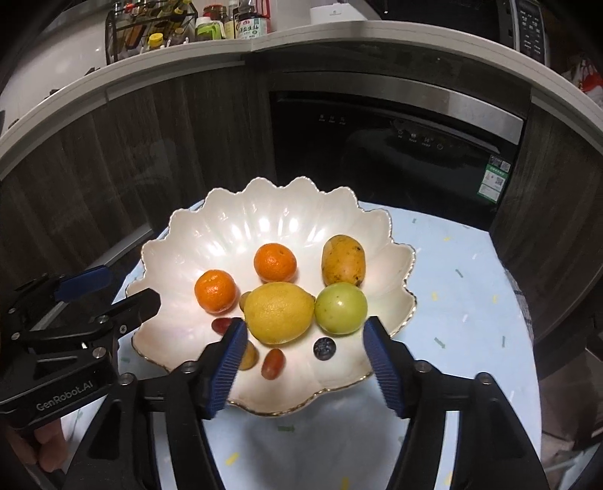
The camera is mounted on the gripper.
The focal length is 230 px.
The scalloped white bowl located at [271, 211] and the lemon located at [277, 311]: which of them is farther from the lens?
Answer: The scalloped white bowl.
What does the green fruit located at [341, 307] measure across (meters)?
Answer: 0.047 meters.
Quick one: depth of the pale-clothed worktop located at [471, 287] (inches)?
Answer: 9.6 inches.
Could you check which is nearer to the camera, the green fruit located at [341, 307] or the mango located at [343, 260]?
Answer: The green fruit.
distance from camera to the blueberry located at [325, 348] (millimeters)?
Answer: 190 millimeters.
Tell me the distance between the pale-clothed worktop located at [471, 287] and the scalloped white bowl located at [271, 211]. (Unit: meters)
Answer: 0.287 meters.
